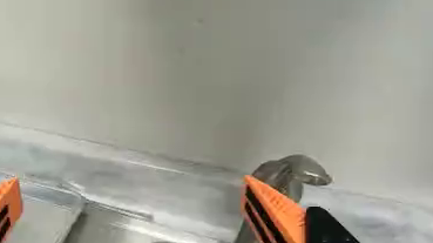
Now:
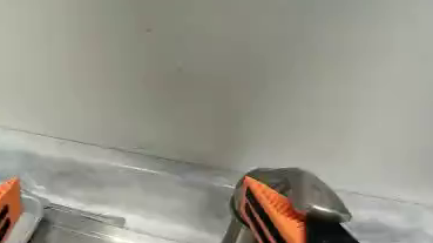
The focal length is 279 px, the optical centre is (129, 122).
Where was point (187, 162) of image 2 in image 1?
[208, 165]
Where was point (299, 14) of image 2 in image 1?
[299, 43]
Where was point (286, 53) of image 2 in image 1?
[290, 72]
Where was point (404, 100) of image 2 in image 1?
[388, 111]
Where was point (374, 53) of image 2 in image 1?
[361, 73]
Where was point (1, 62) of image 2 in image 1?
[57, 78]
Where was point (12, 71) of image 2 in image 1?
[65, 84]
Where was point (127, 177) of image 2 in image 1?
[156, 177]
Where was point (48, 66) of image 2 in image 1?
[96, 81]
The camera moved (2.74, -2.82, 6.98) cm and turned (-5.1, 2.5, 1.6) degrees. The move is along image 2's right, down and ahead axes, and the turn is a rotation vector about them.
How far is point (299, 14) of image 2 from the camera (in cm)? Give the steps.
Match in image 1: (299, 43)
Lens distortion: small
Without the rotation = (299, 43) rotated by (5.1, -2.5, -1.6) degrees = (285, 13)
Parallax in x = 285 - 299 = -14 px
Pixels from centre = 285 - 129 = 156 px
Depth = (focal length * move right - pixels from centre * move ahead) / parallax = (279 * 2.74 - 156 * 6.98) / (-14) = (764.46 - 1088.88) / (-14) = -324.42 / (-14) = 23.2 cm
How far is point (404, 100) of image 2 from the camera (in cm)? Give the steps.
Match in image 1: (388, 111)
Lens distortion: too large to triangulate
Depth ~ 24.8 cm
